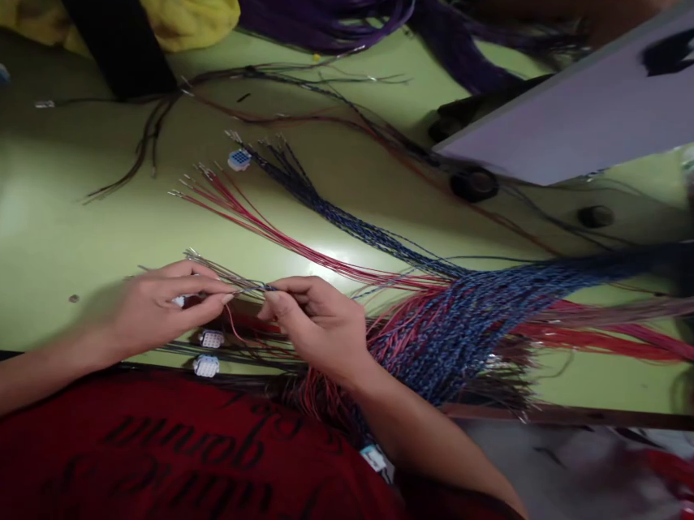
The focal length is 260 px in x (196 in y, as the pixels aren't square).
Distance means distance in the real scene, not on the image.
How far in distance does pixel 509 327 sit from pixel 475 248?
0.182m

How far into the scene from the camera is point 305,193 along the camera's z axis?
33.7cm

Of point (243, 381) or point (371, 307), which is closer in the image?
point (243, 381)

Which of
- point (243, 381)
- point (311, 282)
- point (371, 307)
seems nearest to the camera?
point (311, 282)

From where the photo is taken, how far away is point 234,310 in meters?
0.246

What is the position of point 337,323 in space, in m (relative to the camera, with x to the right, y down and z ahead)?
(-0.007, 0.064, 0.206)

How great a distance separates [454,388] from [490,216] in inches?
13.98

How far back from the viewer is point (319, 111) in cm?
37.9

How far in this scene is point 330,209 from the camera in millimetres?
354

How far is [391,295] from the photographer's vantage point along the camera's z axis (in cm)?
38.8

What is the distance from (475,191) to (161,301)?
1.607 ft

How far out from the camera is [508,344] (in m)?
0.479

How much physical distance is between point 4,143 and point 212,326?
34.1 cm

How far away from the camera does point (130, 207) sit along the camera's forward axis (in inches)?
8.59

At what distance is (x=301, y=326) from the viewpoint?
0.655ft

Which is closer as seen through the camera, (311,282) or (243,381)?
(311,282)

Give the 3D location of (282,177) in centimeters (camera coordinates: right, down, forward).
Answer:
(-7.8, -13.8, 32.4)

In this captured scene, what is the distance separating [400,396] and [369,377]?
48mm

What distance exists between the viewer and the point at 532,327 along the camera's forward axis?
1.688ft

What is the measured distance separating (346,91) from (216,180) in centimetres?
33.0

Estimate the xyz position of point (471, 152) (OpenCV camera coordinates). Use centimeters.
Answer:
(16.7, -21.0, 49.5)

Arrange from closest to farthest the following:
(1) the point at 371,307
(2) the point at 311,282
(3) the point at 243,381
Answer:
(2) the point at 311,282
(3) the point at 243,381
(1) the point at 371,307
